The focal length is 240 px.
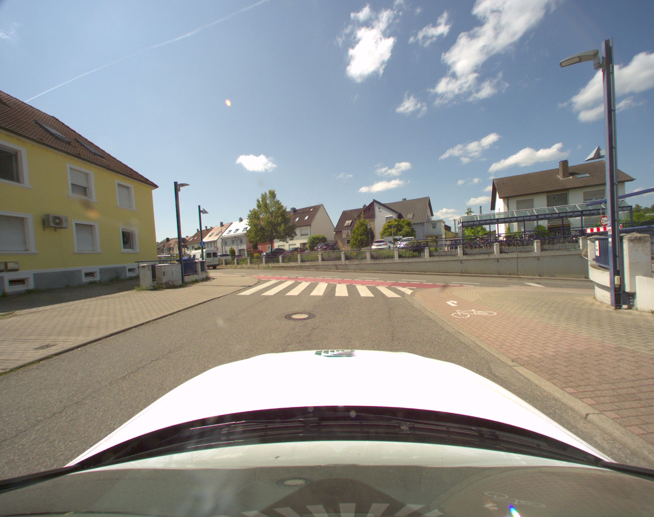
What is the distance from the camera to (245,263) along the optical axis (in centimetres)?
3207

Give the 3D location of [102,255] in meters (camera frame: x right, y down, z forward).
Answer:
(-14.01, -0.09, 14.94)

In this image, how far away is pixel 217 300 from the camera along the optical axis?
8.88 meters

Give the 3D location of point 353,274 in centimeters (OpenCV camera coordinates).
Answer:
(185, 143, 2024)

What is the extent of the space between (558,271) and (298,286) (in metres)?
19.0

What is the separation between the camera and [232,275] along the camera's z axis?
1993 cm

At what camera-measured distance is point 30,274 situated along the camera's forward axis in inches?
443

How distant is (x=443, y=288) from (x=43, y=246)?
19469 millimetres

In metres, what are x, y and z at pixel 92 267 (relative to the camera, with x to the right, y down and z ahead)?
(-13.91, 0.59, 14.27)

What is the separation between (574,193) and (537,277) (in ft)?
72.6

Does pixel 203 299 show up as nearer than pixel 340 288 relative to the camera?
Yes

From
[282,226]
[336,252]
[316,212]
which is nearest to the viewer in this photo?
[336,252]

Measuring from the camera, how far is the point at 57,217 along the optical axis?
39.8 feet

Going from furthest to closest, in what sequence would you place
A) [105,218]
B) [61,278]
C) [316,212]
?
[316,212] > [105,218] > [61,278]

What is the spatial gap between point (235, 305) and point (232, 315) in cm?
132

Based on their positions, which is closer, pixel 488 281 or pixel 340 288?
pixel 340 288

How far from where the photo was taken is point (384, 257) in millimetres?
22489

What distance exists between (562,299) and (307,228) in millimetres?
47360

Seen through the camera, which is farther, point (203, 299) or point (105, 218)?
point (105, 218)

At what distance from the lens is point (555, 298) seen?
710 centimetres

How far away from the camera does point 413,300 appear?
845 centimetres

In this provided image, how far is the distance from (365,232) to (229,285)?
29.0 m

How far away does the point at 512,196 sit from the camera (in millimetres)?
33353
